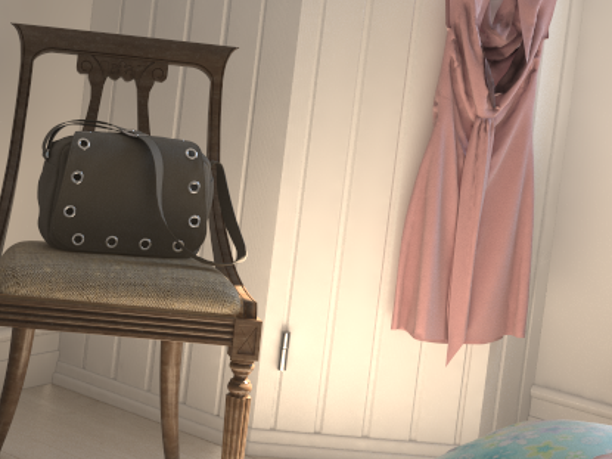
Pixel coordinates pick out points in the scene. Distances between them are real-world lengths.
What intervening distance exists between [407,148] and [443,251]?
237 mm

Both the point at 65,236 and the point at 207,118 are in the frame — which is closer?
the point at 65,236

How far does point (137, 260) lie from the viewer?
2.40 meters

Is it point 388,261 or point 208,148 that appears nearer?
point 208,148

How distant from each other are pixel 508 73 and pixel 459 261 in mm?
424

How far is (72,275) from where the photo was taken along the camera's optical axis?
7.50 ft

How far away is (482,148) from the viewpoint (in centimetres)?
288

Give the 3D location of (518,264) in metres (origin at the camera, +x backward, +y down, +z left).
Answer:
(-3.01, 0.07, -0.47)

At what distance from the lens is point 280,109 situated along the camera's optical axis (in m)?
2.86

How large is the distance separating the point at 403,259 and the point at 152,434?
0.69 metres

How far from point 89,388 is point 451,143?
1.07 m

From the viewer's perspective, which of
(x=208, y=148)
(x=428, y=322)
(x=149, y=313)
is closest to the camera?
(x=149, y=313)

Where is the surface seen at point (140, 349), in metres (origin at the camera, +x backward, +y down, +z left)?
(-3.11, 0.28, 0.39)

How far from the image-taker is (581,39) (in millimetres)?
3168

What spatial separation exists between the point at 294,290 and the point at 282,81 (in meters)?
0.46

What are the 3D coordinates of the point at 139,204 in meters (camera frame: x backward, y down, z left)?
(-2.41, -0.05, 0.31)

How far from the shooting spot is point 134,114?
3.08 meters

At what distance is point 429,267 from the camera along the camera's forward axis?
9.42 ft

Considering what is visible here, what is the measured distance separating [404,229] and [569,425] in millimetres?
1761

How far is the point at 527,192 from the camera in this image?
2.98 meters

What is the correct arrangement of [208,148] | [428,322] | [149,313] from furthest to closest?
[428,322] → [208,148] → [149,313]

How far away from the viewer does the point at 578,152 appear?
319 centimetres
